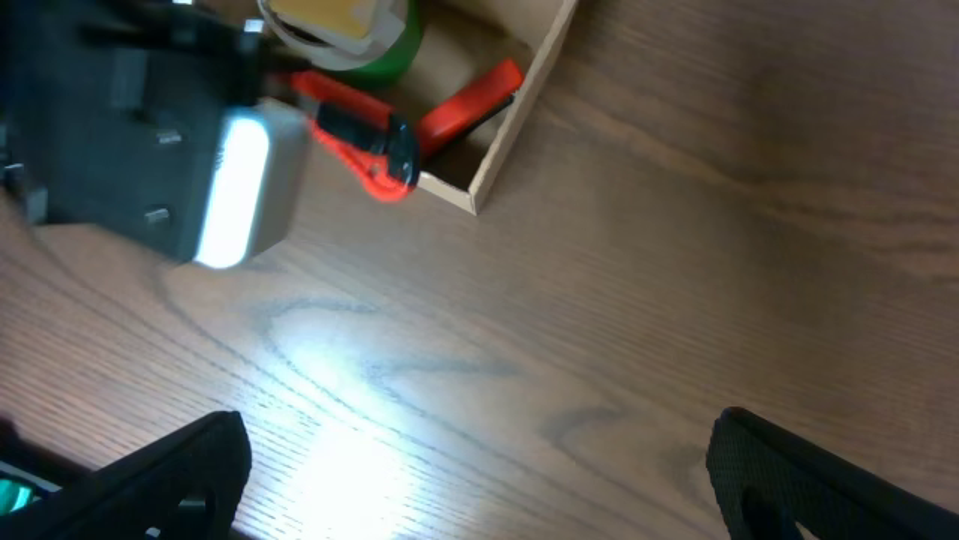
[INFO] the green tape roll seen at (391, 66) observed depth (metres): 0.336
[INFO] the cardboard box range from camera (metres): 0.362
